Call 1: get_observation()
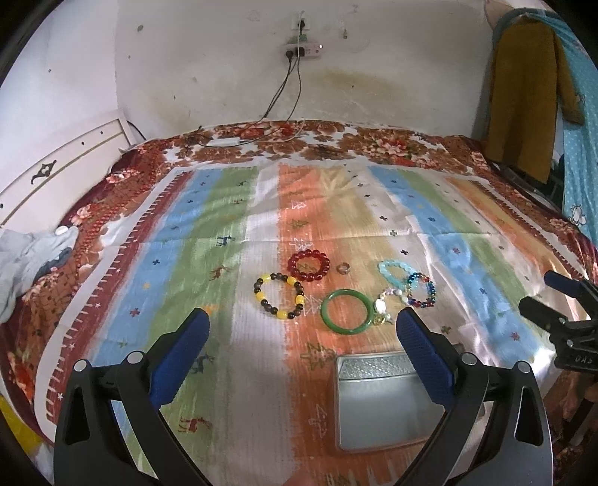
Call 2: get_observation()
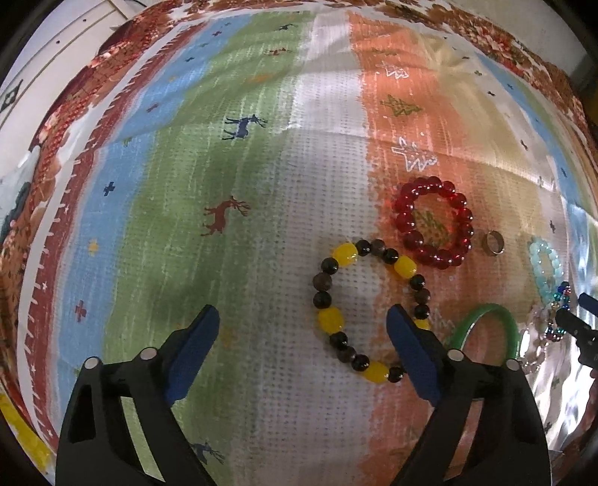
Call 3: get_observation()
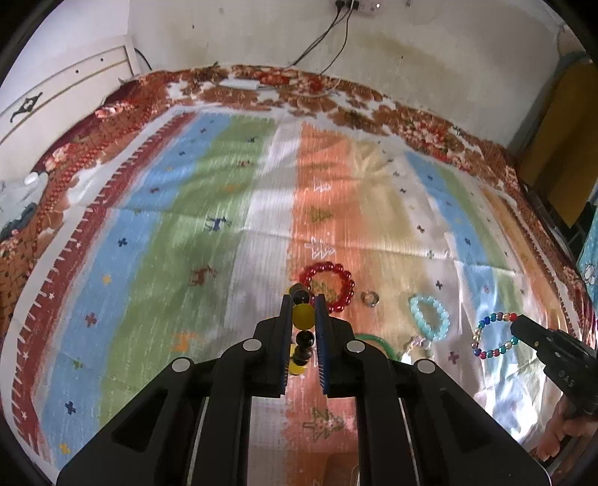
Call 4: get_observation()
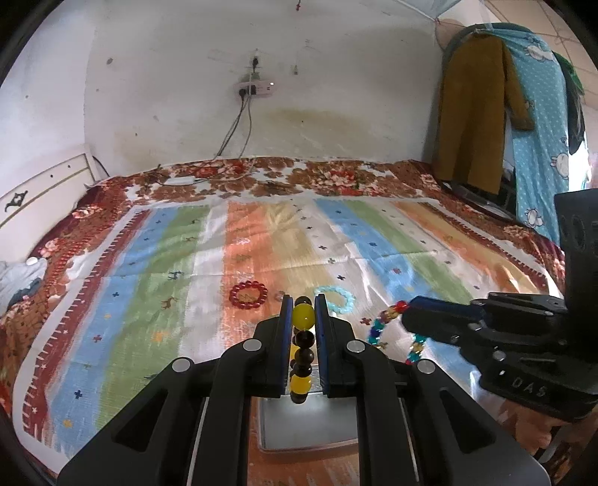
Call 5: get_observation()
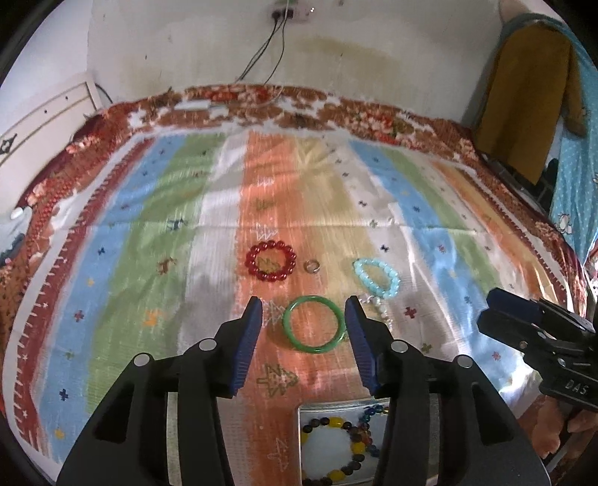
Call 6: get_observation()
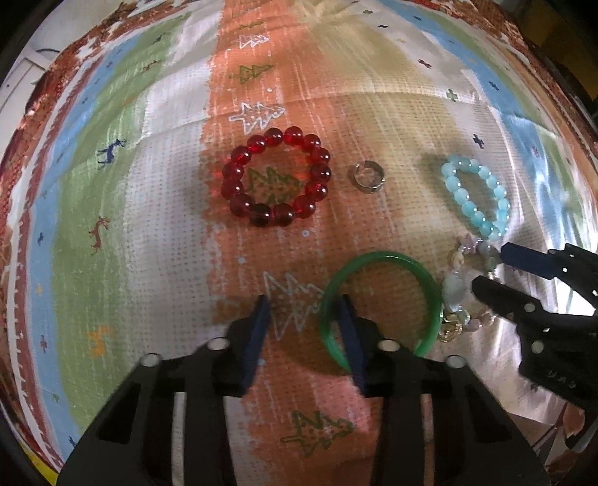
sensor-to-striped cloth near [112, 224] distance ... 12.8 centimeters
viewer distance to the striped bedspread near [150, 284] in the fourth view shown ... 38.5 centimeters
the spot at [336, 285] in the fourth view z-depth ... 44.2 centimeters
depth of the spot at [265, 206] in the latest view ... 12.8 centimeters
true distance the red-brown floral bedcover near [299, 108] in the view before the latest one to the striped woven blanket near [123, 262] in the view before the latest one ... 80.0 centimeters
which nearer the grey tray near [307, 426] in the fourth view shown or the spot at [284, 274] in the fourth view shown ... the grey tray near [307, 426] in the fourth view shown
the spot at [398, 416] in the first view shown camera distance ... 18.4 centimeters
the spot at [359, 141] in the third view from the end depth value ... 119.2 centimeters
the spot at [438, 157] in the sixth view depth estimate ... 14.6 centimeters
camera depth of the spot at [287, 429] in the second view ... 10.1 centimeters
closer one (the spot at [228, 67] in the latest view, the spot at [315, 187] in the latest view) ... the spot at [315, 187] in the latest view
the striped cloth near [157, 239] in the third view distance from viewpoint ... 26.2 centimeters
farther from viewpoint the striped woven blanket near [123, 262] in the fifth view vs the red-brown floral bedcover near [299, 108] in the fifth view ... the red-brown floral bedcover
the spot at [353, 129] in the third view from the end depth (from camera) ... 114.5 centimeters
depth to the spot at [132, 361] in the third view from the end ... 23.3 centimeters
